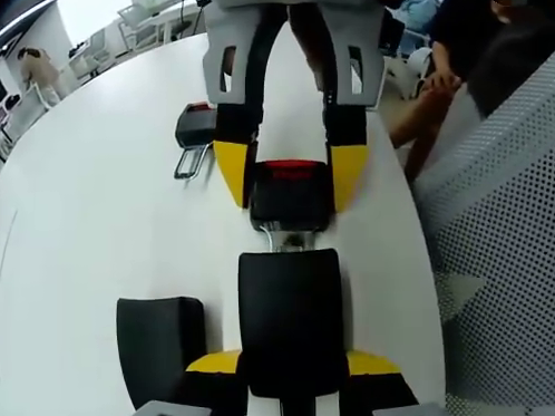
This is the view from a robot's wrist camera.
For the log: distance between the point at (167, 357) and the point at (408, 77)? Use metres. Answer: Just about 1.977 metres.
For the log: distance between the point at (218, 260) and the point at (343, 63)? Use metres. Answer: Just about 0.144 metres.
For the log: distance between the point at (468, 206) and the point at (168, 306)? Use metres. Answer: Just about 0.204 metres.
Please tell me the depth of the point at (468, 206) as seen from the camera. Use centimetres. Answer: Roughly 12.9 centimetres from the viewpoint.
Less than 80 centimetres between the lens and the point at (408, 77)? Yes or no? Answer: No
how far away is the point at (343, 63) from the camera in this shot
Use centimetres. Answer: 11.0 centimetres.
